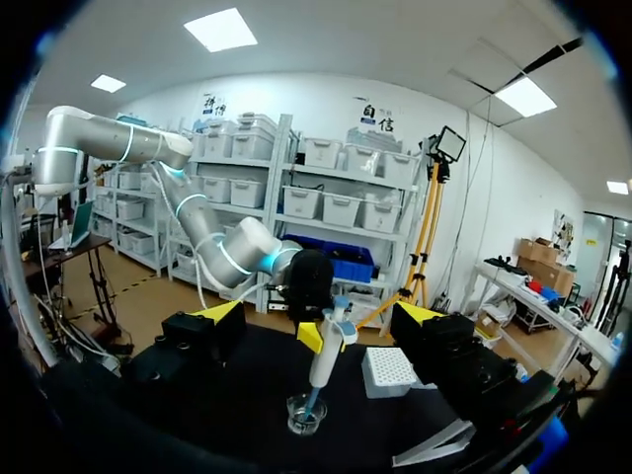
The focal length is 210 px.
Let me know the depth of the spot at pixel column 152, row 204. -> ~7.4 ft
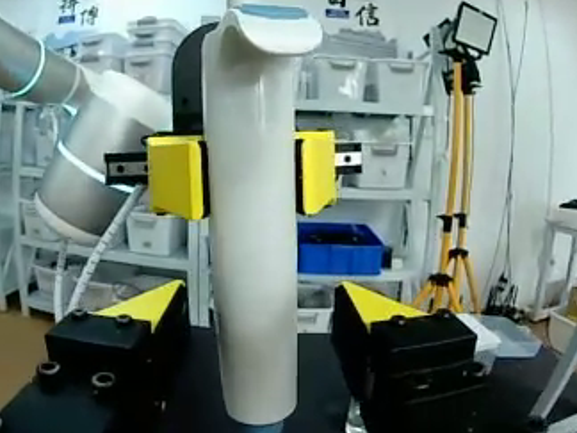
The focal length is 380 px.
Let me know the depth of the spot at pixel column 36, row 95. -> ~1.6 ft
